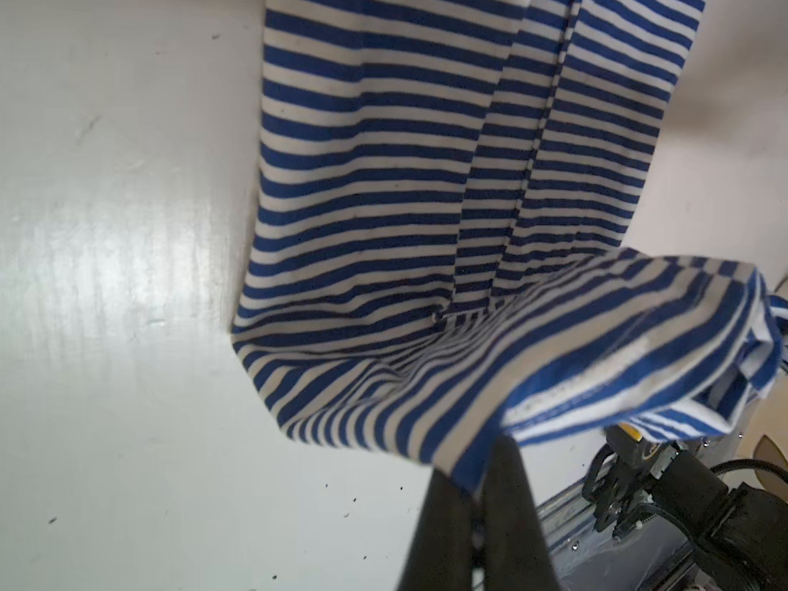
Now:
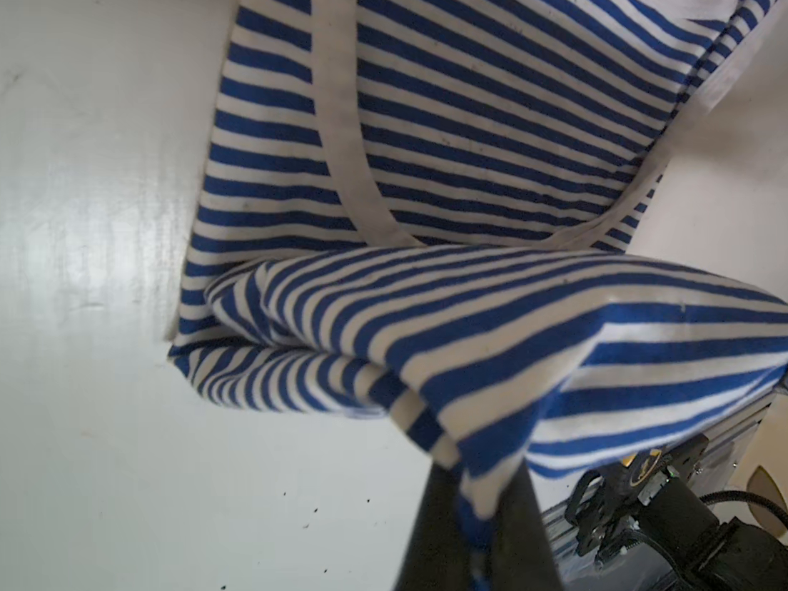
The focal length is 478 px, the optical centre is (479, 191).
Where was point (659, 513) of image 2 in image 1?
[671, 486]
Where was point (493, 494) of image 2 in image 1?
on the gripper
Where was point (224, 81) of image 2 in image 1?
[263, 115]
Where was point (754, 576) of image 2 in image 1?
[765, 535]
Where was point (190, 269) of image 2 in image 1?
[245, 289]
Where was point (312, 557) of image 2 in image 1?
[352, 545]
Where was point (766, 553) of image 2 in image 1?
[771, 514]
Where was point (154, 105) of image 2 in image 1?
[206, 139]
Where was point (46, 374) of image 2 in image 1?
[118, 386]
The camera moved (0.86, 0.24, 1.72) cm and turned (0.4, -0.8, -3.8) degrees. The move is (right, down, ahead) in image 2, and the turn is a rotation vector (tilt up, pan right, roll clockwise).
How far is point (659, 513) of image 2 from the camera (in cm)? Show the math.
In image 1: (671, 486)
Lens distortion: small, but non-square pixels can throw off triangulation
Estimated depth ≈ 46.9 cm
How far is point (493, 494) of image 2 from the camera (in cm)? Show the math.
In image 1: it moves with the camera, so can't triangulate
Estimated depth ≈ 7.4 cm
